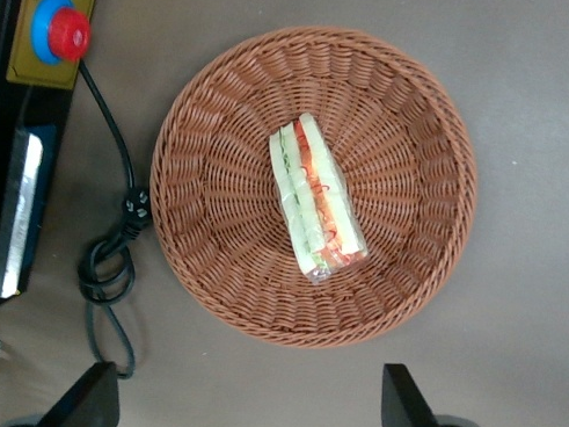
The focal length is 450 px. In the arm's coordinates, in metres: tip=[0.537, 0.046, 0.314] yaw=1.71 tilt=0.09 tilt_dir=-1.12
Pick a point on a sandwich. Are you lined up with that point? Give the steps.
Sandwich: pixel (314, 198)
Going straight down, the gripper lands at: (291, 244)
Error right in the image ≈ 0.018 m
Error up in the image ≈ 0.033 m
Image right, in the arm's axes = (cos(yaw), sin(yaw)) = (cos(1.71), sin(1.71)) = (-0.139, 0.990)
Image up, in the arm's axes = (-sin(yaw), cos(yaw)) = (-0.990, -0.139)
Move = error right × image right + error up × image up = 0.018 × (-0.139, 0.990) + 0.033 × (-0.990, -0.139) = (-0.035, 0.013) m
Target = tip + move = (0.537, 0.046) + (-0.035, 0.013) = (0.502, 0.059) m
Length of the move = √((-0.035)² + 0.013²) = 0.037 m
Lined up (within 0.02 m)? 0.037 ≥ 0.02, so no
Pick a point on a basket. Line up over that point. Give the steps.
Basket: pixel (213, 172)
Going straight down, the gripper lands at: (291, 244)
Error right in the image ≈ -0.084 m
Error up in the image ≈ 0.048 m
Image right, in the arm's axes = (cos(yaw), sin(yaw)) = (cos(1.71), sin(1.71)) = (-0.139, 0.990)
Image up, in the arm's axes = (-sin(yaw), cos(yaw)) = (-0.990, -0.139)
Move = error right × image right + error up × image up = -0.084 × (-0.139, 0.990) + 0.048 × (-0.990, -0.139) = (-0.036, -0.090) m
Target = tip + move = (0.537, 0.046) + (-0.036, -0.090) = (0.501, -0.044) m
Length of the move = √((-0.036)² + (-0.090)²) = 0.097 m
Lined up to begin with (within 0.02 m)? 0.097 ≥ 0.02, so no
